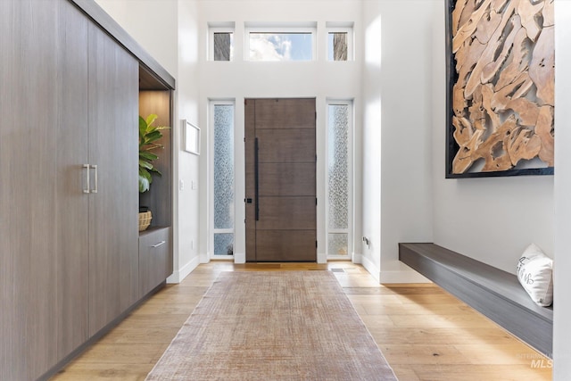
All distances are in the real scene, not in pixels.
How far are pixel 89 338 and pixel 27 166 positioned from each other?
1.07 m

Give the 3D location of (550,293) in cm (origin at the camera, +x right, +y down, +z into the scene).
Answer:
(128, 50, 162)

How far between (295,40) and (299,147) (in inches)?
57.8

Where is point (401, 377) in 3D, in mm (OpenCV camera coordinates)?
(600, 965, 1725)

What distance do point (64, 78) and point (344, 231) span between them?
3.57 m

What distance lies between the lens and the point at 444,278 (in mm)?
2463

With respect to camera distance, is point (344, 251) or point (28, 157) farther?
point (344, 251)

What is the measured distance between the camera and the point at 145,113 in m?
3.39

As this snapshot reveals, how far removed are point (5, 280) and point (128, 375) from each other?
80 centimetres

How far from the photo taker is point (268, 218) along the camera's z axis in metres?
4.39

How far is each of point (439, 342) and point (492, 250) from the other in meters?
0.82

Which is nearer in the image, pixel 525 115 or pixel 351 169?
pixel 525 115

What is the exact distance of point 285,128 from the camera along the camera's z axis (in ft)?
14.4

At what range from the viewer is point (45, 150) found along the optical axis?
1.56 m

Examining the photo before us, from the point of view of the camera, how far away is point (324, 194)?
436 cm

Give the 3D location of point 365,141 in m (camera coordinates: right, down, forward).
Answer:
(0.99, -0.61, 4.14)

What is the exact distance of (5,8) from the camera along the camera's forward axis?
1.33 metres

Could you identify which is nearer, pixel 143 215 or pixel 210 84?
pixel 143 215

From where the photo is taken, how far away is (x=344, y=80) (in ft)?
14.2

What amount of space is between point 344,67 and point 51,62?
11.3ft

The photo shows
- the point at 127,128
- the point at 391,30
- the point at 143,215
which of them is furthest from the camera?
the point at 391,30

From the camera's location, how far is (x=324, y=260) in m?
4.33

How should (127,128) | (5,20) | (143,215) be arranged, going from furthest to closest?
(143,215), (127,128), (5,20)
